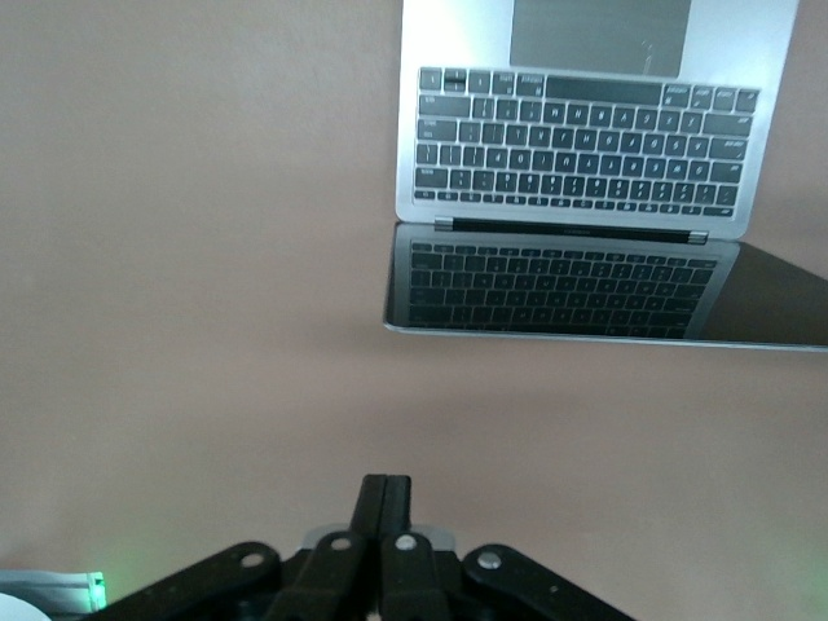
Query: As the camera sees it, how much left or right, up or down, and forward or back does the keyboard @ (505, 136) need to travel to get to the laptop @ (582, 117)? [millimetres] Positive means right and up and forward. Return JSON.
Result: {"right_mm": 61, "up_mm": 15, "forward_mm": -3}
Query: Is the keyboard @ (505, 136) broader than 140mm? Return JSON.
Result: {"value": false}
